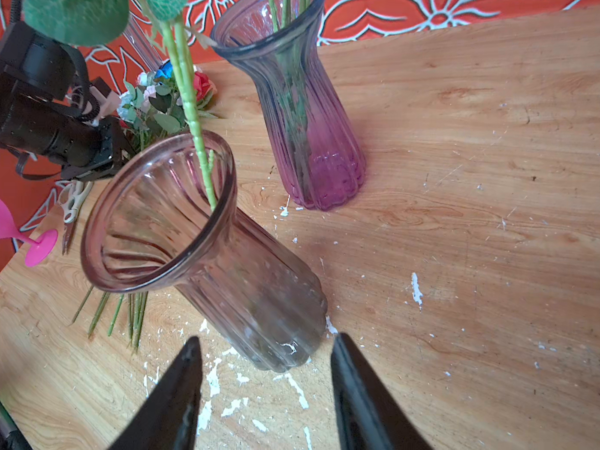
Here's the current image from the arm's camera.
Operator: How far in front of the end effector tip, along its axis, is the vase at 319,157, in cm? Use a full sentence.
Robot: Only counting the approach direction, the vase at 319,157 is forward of the fingertip plane by 23.0 cm.
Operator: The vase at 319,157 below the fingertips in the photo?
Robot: No.
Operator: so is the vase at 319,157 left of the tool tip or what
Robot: no
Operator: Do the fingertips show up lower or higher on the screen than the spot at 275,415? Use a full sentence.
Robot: The fingertips are higher in the 2D image.
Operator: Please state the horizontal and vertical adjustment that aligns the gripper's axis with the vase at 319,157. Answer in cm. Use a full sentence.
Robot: In the end effector's frame, pointing the fingers straight at the vase at 319,157 calls for a shift of 5.2 cm to the right and 2.6 cm down.
